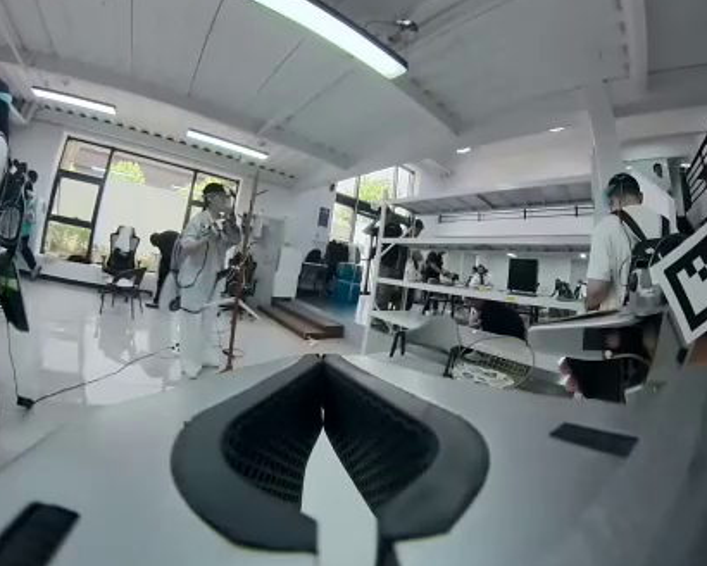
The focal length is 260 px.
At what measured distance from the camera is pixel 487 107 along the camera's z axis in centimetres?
221.4

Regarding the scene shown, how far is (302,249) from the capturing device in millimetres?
5435

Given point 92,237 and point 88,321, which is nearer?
point 88,321

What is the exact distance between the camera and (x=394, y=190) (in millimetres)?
5691

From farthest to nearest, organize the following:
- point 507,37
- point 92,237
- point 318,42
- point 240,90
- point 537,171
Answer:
point 537,171
point 92,237
point 240,90
point 318,42
point 507,37

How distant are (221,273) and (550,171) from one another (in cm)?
633.8

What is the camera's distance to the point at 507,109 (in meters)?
2.162

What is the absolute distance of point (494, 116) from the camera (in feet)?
7.443

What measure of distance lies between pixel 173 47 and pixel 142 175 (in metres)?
2.908

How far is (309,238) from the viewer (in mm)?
5515

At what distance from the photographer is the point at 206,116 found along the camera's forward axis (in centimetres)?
242.3

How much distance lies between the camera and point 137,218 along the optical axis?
3553mm

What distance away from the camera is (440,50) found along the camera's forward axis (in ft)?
5.098

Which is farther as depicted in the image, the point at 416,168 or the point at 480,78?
the point at 416,168

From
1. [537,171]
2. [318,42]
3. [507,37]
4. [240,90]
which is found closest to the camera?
[507,37]

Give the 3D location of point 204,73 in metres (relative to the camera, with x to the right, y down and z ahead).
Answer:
(-1.538, -2.140, 1.870)

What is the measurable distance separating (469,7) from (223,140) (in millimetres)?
3127

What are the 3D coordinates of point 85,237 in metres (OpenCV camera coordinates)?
(-4.498, -0.545, 3.031)

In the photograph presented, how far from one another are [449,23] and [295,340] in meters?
3.804

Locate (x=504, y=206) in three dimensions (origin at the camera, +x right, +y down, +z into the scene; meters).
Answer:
(1.490, -0.692, 2.313)

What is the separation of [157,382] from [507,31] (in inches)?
147.69

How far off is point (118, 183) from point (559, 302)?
5955 mm

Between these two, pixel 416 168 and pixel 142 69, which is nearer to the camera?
pixel 142 69
